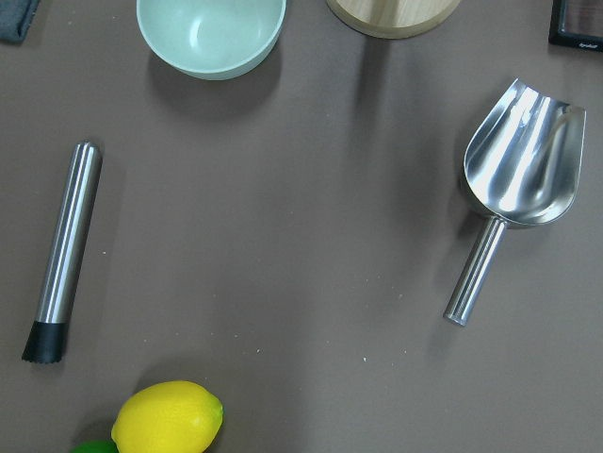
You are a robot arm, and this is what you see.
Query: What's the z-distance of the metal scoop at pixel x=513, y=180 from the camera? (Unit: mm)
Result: 384 mm
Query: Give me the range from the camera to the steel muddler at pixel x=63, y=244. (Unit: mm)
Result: 403 mm
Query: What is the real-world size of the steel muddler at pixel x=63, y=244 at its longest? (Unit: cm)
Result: 20.6 cm
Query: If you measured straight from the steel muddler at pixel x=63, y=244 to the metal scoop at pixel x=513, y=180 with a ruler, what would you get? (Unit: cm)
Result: 41.2 cm
